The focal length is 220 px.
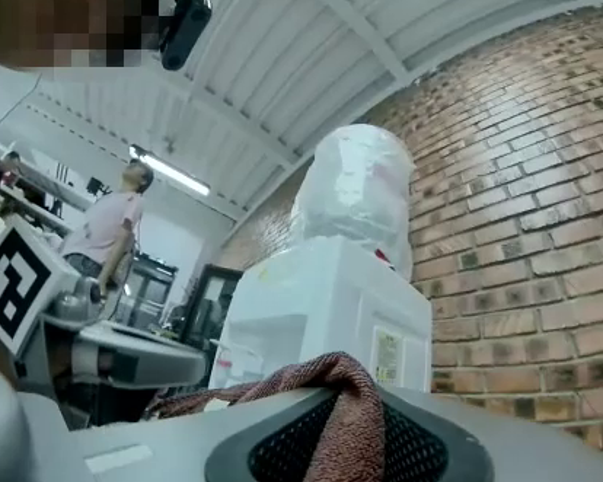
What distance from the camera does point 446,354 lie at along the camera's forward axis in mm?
397

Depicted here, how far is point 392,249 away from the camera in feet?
1.24

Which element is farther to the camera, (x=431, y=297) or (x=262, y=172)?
(x=262, y=172)

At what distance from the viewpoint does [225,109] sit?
2.37m

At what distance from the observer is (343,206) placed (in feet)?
1.32

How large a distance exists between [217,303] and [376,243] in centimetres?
83.9

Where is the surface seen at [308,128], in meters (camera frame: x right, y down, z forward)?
(0.037, -1.259, 2.420)

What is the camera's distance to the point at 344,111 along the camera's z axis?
2111 millimetres

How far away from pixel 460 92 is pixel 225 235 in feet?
13.18

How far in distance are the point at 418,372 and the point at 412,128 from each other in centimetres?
112.2

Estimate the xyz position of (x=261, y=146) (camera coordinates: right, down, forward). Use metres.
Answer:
(-0.483, -1.095, 2.564)

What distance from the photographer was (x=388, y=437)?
0.06m

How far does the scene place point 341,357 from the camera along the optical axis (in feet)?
0.31

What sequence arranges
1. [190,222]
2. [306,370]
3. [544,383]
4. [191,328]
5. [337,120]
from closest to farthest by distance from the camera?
[306,370], [544,383], [191,328], [337,120], [190,222]

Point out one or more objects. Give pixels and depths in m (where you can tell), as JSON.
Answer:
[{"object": "dispenser", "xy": [335, 318], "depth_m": 0.209}, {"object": "cloth", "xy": [338, 449]}]

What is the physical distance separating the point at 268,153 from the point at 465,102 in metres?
2.19

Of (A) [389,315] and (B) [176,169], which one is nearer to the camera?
(A) [389,315]

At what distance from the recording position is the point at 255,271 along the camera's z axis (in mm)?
398
